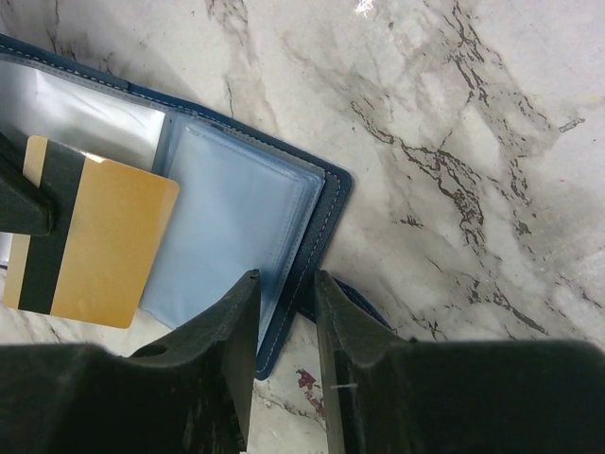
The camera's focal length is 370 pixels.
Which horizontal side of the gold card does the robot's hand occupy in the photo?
right
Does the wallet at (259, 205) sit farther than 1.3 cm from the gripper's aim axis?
yes
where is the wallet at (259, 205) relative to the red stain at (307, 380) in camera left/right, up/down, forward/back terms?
1.9 cm to the left, then 7.7 cm up, then 2.0 cm back
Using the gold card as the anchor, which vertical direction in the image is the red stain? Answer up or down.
down
